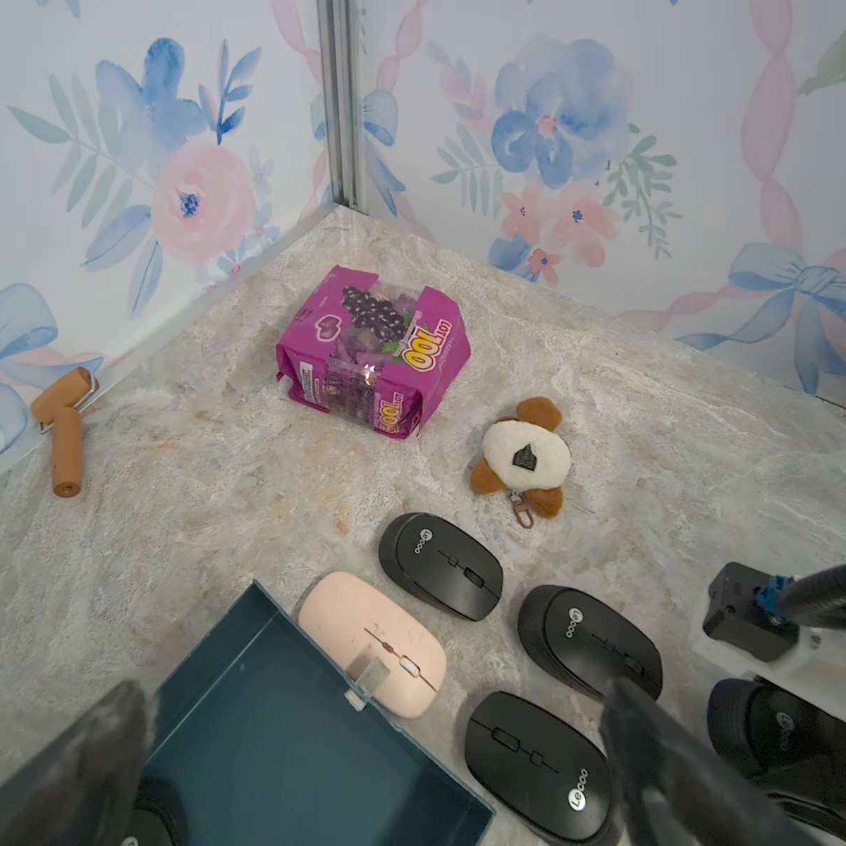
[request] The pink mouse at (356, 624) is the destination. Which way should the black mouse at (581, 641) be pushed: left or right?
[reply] left
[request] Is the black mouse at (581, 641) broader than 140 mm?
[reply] no
